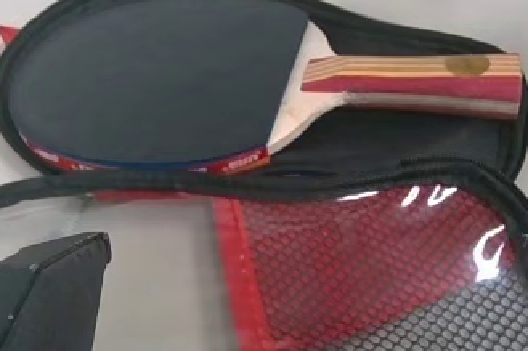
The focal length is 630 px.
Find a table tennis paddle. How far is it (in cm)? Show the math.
Position in the image: (186, 80)
Edges: (8, 84), (522, 84)
Size in the image = 522 - 8 = 514 px
Actual size: about 24.8 cm
Depth = focal length * actual size / size in the image = 630 * 24.8 / 514 = 30.4 cm
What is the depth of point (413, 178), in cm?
24.2
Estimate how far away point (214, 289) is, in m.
0.238
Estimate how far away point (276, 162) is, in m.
0.270
